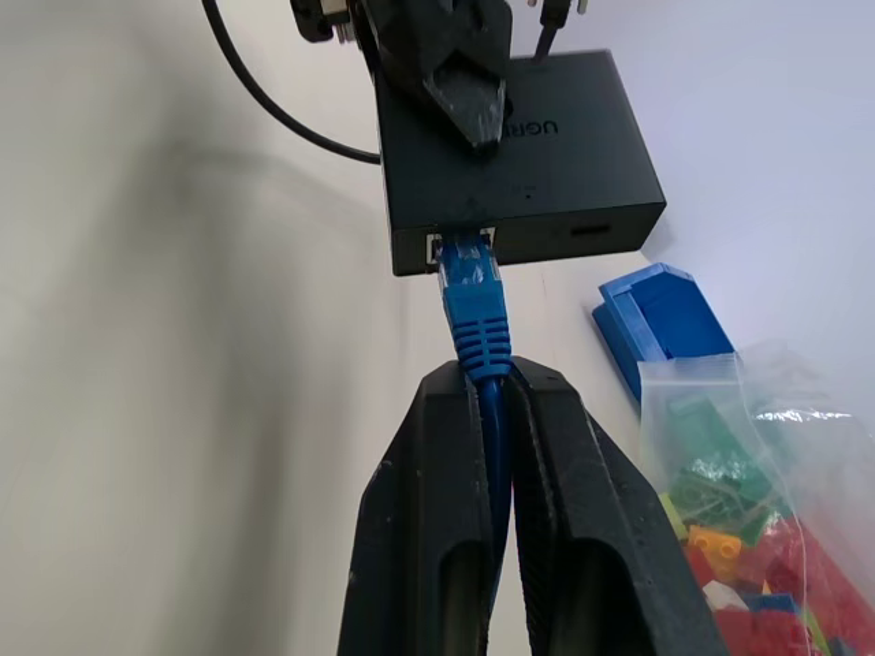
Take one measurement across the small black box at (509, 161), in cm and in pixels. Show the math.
Real span ≈ 5.9 cm
Edges: (384, 175), (644, 147)
Span in pixels = √((644 − 384)² + (175 − 147)²) = 262 px
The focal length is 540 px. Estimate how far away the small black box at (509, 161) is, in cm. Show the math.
Distance = focal length × real span / span in pixels = 540 × 5.9 / 262 = 12.2 cm
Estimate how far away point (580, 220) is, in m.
0.12
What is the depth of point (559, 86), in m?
0.13
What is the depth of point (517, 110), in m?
0.12
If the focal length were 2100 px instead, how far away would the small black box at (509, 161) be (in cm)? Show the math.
Distance = focal length × real span / span in pixels = 2100 × 5.9 / 262 = 47.3 cm
